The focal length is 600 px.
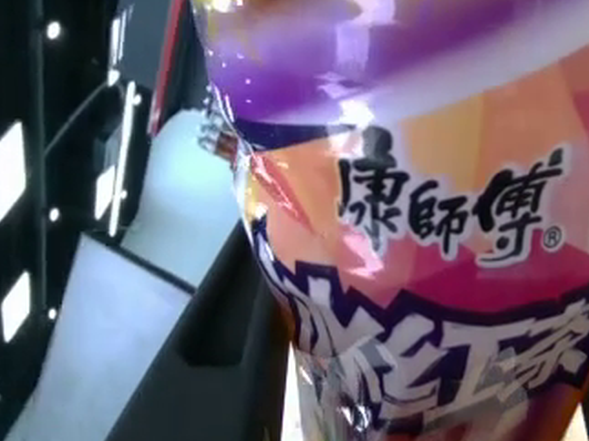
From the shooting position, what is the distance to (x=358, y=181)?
6.5 cm

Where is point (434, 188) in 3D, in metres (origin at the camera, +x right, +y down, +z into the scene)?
(0.015, -0.003, 0.063)

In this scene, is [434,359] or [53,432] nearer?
[434,359]

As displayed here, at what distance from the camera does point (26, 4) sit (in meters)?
3.27

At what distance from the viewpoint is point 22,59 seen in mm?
3406

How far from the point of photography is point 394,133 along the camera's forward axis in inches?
2.39

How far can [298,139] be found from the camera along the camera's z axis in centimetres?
6.6

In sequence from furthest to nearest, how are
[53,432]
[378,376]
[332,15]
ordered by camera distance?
1. [53,432]
2. [378,376]
3. [332,15]

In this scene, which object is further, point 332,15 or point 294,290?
point 294,290

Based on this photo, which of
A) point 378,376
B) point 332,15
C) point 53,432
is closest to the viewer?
point 332,15

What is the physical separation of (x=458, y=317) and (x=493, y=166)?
2.0 centimetres

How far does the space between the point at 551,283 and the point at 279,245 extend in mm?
34

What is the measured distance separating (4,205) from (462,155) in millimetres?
4027

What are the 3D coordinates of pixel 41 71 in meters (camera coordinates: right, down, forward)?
(-1.390, -0.833, 3.541)

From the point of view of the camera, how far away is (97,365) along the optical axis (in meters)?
0.78

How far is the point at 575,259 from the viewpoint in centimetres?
6.8

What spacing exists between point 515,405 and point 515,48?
51 millimetres

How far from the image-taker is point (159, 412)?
0.253 ft

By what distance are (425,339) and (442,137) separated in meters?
0.03

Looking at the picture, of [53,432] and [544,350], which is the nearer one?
[544,350]

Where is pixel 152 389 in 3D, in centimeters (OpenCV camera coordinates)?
(-1.8, 2.2, 8.1)

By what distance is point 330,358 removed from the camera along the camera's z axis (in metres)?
0.08
